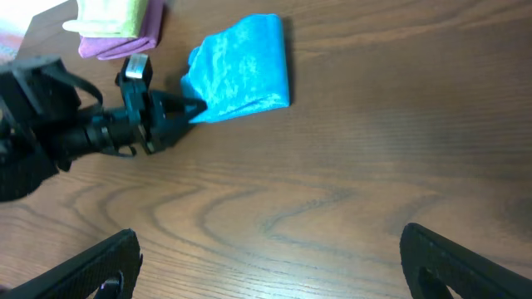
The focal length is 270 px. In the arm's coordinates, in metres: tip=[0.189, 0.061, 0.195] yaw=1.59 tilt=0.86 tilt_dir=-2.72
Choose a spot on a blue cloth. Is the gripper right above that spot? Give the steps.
Blue cloth: at (235, 78)
Spot straight below the gripper: (349, 246)
Error right in the picture ≈ -0.124 m
Error up in the picture ≈ 0.211 m
Picture right, in the arm's axes = (cos(yaw), sin(yaw)) = (cos(1.59), sin(1.59)) = (-0.019, 1.000)
Picture up, in the arm's axes = (-sin(yaw), cos(yaw)) = (-1.000, -0.019)
Move = error right × picture right + error up × picture up = -0.124 × (-0.019, 1.000) + 0.211 × (-1.000, -0.019) = (-0.209, -0.128) m
New position = tip + move = (0.189, 0.061) + (-0.209, -0.128) = (-0.020, -0.067) m
Distance to move = √((-0.209)² + (-0.128)²) = 0.245 m
Lined up (within 0.02 m)? 0.245 ≥ 0.02, so no
